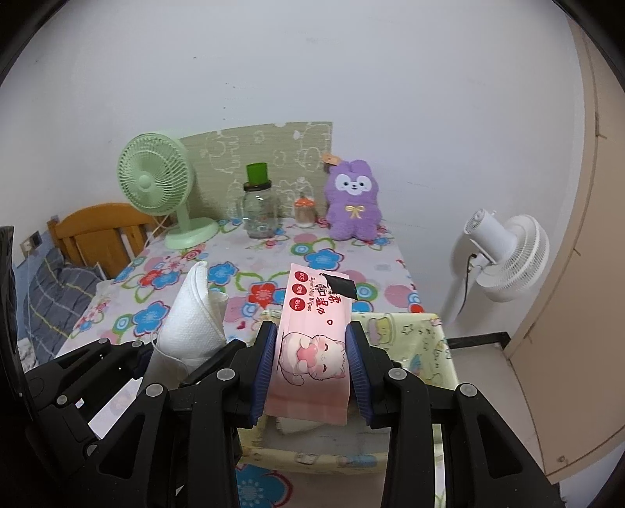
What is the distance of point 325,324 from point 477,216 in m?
0.663

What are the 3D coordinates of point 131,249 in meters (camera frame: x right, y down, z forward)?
(-0.734, -0.078, 0.785)

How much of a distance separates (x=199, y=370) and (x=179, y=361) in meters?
0.011

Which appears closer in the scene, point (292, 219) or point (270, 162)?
point (270, 162)

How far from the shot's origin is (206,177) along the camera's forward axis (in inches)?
26.04

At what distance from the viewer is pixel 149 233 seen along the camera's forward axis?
0.775 meters

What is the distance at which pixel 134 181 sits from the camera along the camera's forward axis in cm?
43.0

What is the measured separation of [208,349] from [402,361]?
0.818 ft

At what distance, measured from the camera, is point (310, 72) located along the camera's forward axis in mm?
479

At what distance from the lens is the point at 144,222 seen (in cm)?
71.1

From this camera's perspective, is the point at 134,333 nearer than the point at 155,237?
Yes

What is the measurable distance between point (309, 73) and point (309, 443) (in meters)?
0.754

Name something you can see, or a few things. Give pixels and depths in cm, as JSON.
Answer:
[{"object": "yellow patterned fabric basket", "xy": [414, 332], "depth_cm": 25.2}, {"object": "purple plush bunny", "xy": [354, 201], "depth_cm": 56.0}, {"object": "mask", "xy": [195, 313], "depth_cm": 10.8}, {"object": "white floor fan", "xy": [504, 254], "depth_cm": 52.1}]

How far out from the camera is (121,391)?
0.244 meters

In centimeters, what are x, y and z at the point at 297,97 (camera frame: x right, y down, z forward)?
(-3.5, -45.6, 52.4)

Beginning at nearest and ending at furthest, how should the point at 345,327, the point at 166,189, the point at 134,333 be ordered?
the point at 345,327 < the point at 134,333 < the point at 166,189

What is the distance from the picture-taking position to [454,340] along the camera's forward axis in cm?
106.5

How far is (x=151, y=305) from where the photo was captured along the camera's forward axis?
405 mm
